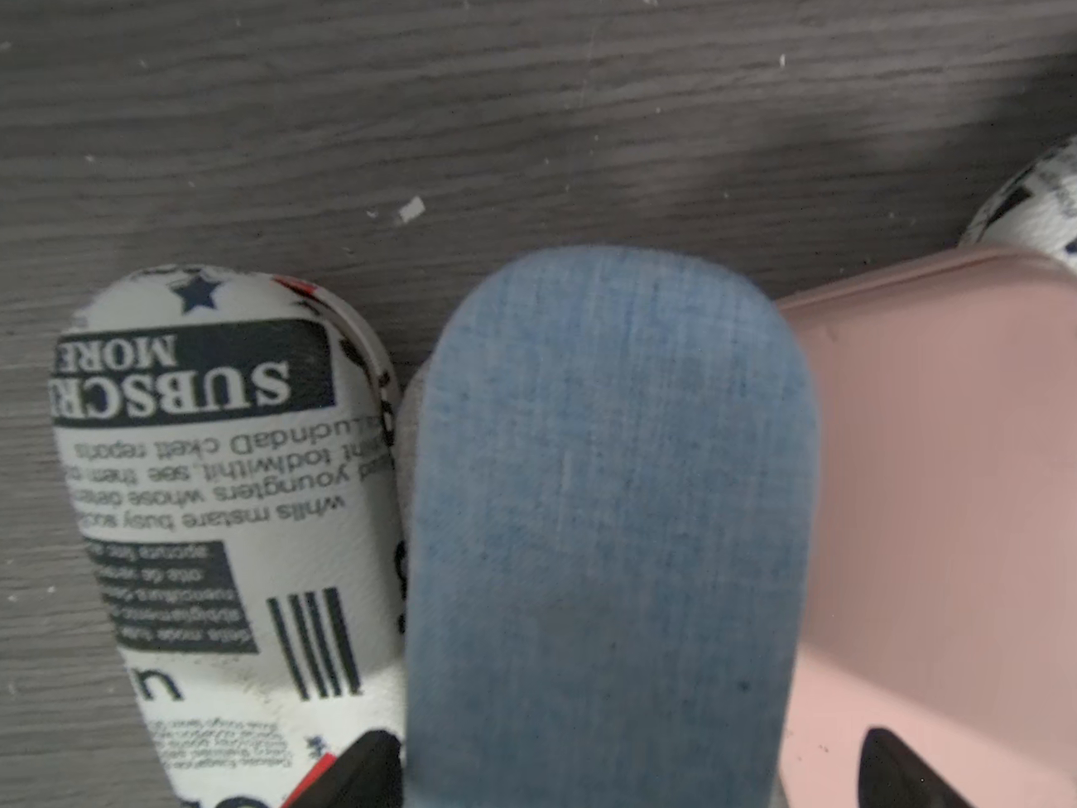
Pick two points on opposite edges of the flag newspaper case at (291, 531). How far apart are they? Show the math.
Real span ≈ 6.0 cm
Endpoints: (101, 595), (396, 496)
Apparent span = √((396 − 101)² + (595 − 496)²) = 311 px
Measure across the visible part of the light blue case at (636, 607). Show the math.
Real span ≈ 5.2 cm
Endpoints: (407, 605), (801, 610)
Apparent span = √((801 − 407)² + (610 − 605)²) = 394 px
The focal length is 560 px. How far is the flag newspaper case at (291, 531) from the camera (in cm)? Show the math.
Distance from the camera = focal length × real span ÷ apparent span = 560 × 6.0 ÷ 311 = 10.8 cm
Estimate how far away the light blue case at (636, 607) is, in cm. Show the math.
Distance from the camera = focal length × real span ÷ apparent span = 560 × 5.2 ÷ 394 = 7.4 cm
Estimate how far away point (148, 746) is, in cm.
15.2
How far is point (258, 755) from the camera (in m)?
0.118
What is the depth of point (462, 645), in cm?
7.4
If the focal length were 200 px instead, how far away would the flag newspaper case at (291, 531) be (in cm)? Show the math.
Distance from the camera = focal length × real span ÷ apparent span = 200 × 6.0 ÷ 311 = 3.9 cm
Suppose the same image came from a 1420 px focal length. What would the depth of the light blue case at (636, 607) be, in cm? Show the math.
Distance from the camera = focal length × real span ÷ apparent span = 1420 × 5.2 ÷ 394 = 18.7 cm
